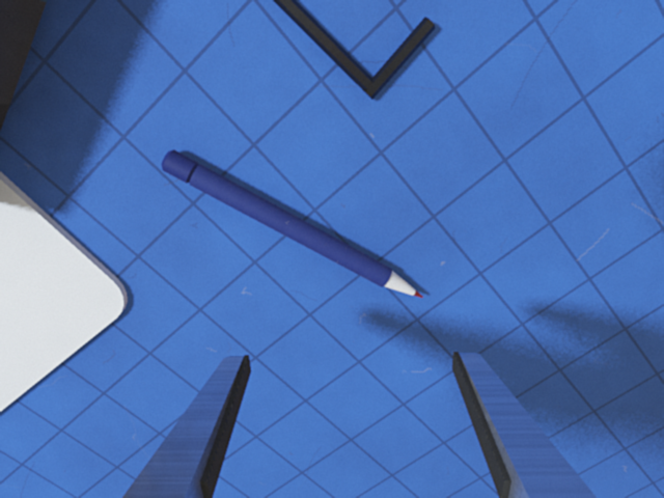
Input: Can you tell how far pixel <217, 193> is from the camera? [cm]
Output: ~12.7 centimetres
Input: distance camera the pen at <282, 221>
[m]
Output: ~0.130 metres
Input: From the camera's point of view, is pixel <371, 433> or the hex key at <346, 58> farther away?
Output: pixel <371, 433>
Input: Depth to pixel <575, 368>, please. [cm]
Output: ~16.3 centimetres
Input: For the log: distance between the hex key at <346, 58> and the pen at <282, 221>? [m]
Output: ~0.052 metres
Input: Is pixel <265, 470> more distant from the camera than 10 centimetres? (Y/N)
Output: Y
